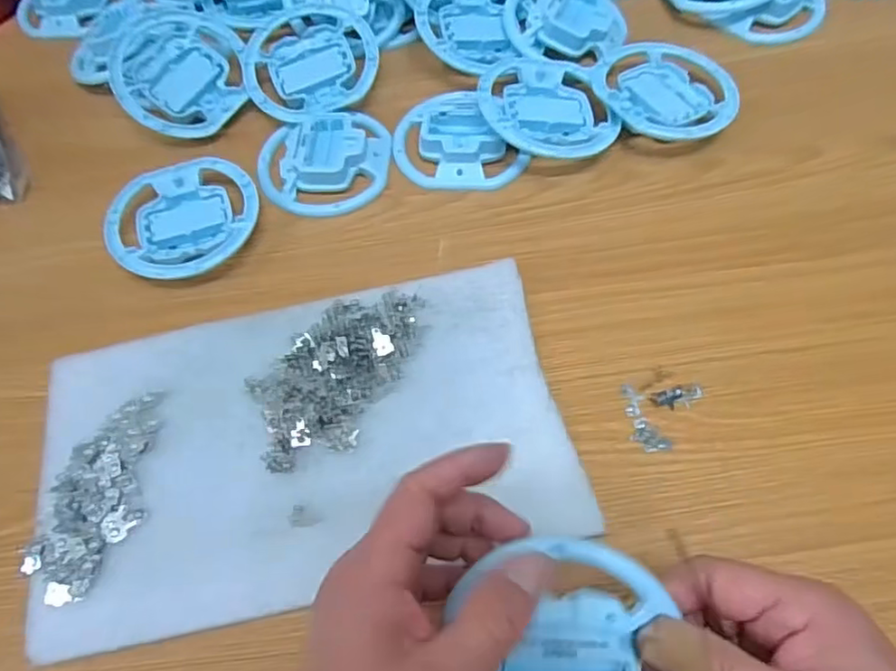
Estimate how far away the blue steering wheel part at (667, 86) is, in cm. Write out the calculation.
Edges: (596, 90), (738, 90)
True size ≈ 10.4 cm
Apparent size = 738 − 596 = 142 px
Focal length ≈ 610 px
Distance = focal length × true size / apparent size = 610 × 10.4 / 142 = 44.7 cm
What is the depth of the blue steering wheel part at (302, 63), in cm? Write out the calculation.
Edges: (240, 63), (379, 63)
True size ≈ 10.8 cm
Apparent size = 379 − 240 = 139 px
Distance = focal length × true size / apparent size = 610 × 10.8 / 139 = 47.4 cm
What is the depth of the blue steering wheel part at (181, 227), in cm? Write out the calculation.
Edges: (103, 220), (258, 220)
True size ≈ 10.9 cm
Apparent size = 258 − 103 = 155 px
Distance = focal length × true size / apparent size = 610 × 10.9 / 155 = 42.9 cm
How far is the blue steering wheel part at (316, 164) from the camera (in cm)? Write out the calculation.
Edges: (257, 162), (391, 162)
True size ≈ 9.9 cm
Apparent size = 391 − 257 = 134 px
Distance = focal length × true size / apparent size = 610 × 9.9 / 134 = 45.1 cm
